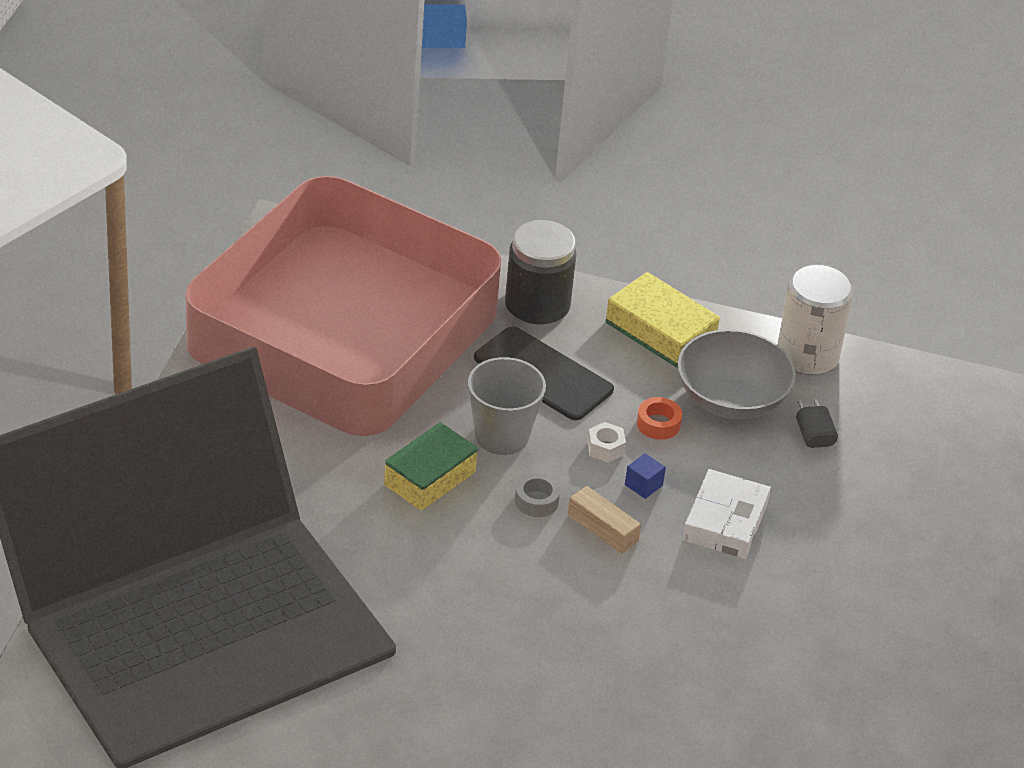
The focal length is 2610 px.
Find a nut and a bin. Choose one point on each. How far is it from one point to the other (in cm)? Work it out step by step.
Nut: at (605, 448), depth: about 287.3 cm
Bin: at (345, 302), depth: about 304.7 cm
Offset across the image: about 34.0 cm
Depth offset = 304.7 - 287.3 = 17.4 cm
Distance = sqrt(offset across the image^2 + depth offset^2) = sqrt(34.0^2 + 17.4^2) = 38.2 cm
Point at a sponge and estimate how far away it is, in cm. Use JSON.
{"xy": [658, 317], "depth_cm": 301.4}
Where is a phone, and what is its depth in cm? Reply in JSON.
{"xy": [557, 371], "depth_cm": 297.7}
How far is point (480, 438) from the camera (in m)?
2.878
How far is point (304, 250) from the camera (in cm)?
311.1
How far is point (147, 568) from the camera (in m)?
2.694
